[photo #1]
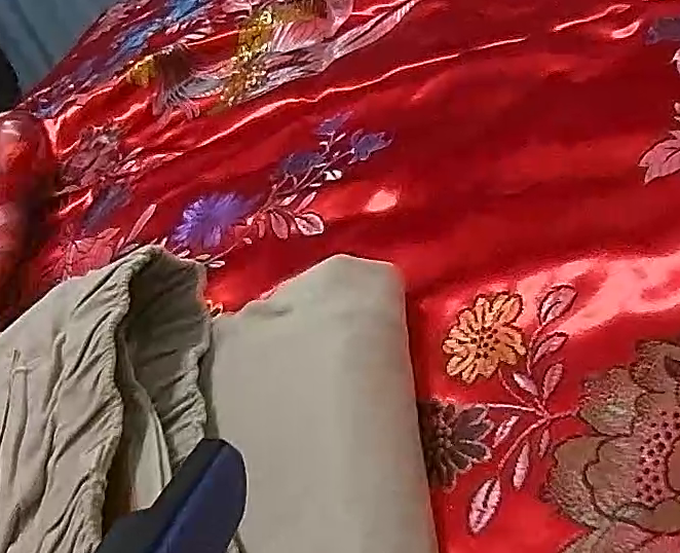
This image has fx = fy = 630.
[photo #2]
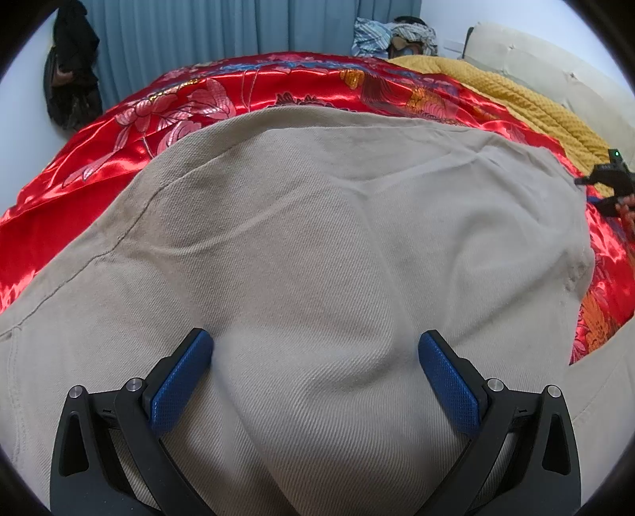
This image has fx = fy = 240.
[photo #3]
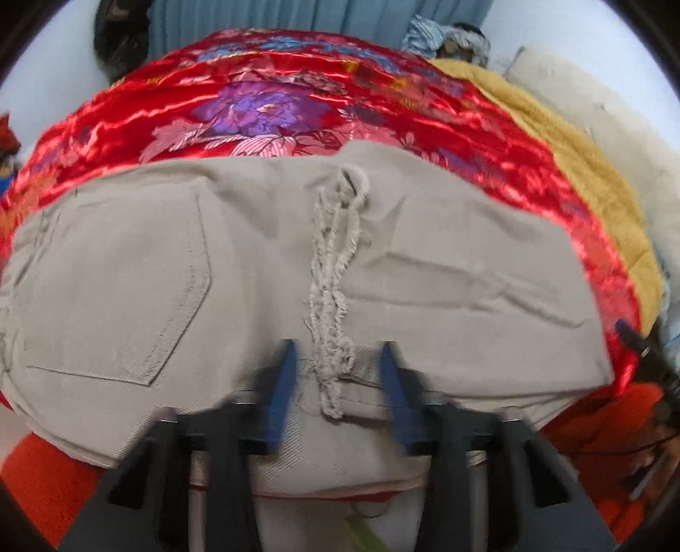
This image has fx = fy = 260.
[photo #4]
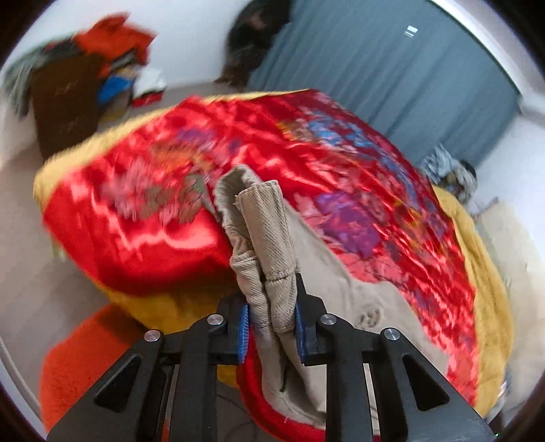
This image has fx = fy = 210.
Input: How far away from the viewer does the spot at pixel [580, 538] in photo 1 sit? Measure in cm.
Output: approx. 14 cm
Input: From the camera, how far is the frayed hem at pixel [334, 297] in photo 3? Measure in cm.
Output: approx. 13 cm
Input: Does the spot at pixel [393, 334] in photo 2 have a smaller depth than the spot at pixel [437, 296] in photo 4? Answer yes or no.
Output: yes
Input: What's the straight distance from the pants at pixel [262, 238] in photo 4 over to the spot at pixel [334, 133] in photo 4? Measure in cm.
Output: approx. 75 cm
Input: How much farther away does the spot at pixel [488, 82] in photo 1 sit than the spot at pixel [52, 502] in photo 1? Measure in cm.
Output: approx. 14 cm
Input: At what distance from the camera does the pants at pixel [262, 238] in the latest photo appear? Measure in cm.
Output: approx. 9 cm
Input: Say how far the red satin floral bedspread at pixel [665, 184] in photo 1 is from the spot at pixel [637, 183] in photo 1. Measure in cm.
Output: approx. 1 cm
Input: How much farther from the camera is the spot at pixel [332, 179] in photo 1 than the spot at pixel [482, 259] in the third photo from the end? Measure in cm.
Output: 21 cm
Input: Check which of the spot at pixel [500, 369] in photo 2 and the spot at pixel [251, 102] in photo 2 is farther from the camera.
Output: the spot at pixel [251, 102] in photo 2
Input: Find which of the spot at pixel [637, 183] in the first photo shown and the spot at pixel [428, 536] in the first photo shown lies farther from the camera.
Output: the spot at pixel [637, 183] in the first photo shown
